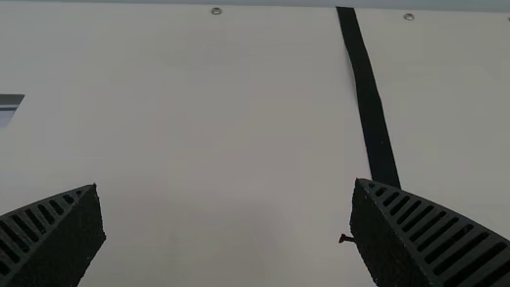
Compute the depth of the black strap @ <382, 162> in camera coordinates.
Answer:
35.9cm
